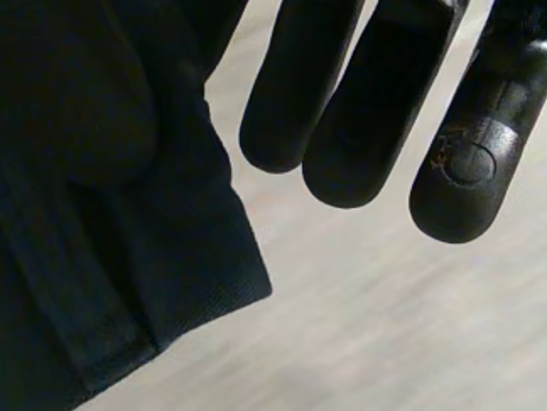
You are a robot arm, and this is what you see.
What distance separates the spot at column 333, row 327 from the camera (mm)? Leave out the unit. 557
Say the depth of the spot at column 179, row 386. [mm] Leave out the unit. 520
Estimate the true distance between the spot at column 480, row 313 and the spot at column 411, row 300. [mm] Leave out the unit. 62
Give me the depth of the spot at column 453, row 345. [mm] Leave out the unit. 567
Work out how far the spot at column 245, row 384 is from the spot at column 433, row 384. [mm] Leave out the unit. 157
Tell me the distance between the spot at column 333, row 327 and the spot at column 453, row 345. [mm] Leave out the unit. 104
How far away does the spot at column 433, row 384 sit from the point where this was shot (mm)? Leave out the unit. 554
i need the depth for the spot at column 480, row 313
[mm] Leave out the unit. 578
